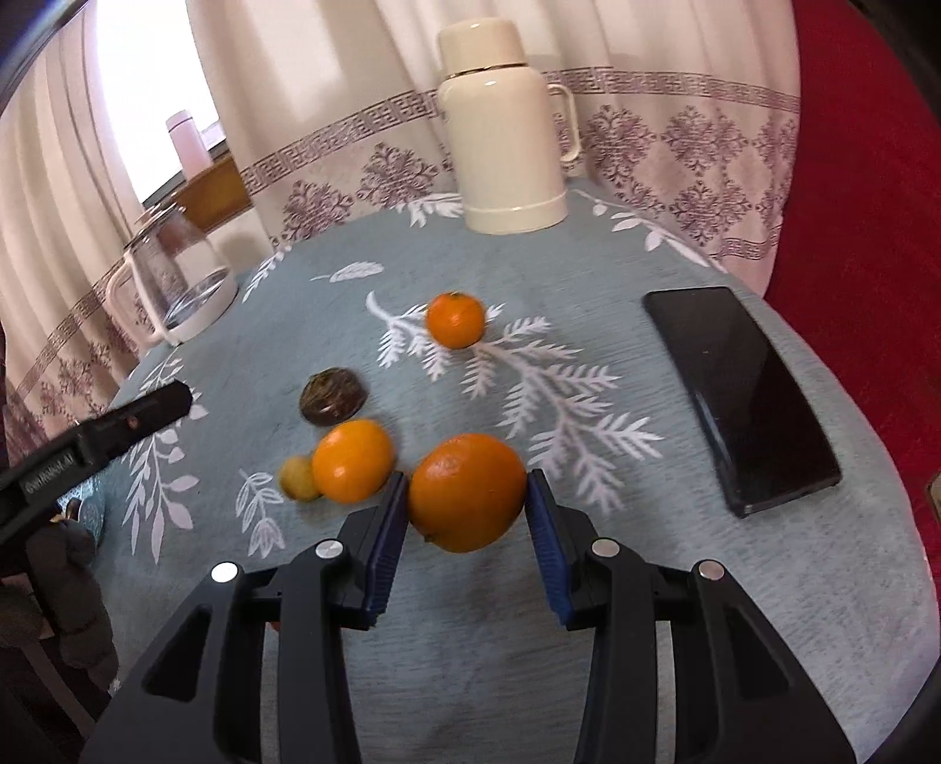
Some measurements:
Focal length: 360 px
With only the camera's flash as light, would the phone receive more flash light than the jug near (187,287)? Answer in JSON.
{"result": "yes"}

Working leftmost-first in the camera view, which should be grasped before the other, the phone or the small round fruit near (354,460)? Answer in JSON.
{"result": "the small round fruit"}

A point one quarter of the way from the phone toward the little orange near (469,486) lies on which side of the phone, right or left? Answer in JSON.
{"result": "left"}

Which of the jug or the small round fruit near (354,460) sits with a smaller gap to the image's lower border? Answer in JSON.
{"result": "the small round fruit"}

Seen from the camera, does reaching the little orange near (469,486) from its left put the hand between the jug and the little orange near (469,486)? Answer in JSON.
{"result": "yes"}

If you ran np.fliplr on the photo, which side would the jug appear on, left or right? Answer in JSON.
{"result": "right"}

